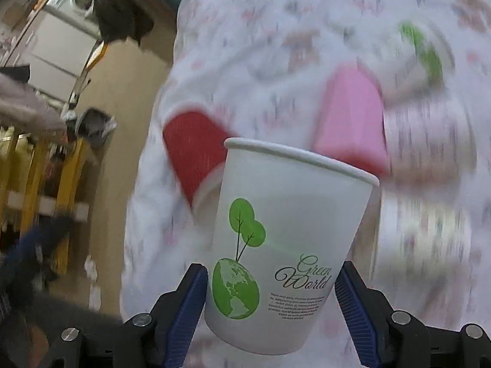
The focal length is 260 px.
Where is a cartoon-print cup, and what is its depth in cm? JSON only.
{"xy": [292, 206], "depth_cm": 8.4}
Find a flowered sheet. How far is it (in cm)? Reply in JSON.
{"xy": [285, 7], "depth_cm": 30.5}
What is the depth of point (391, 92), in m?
0.204
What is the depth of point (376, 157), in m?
0.182
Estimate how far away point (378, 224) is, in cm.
16.4
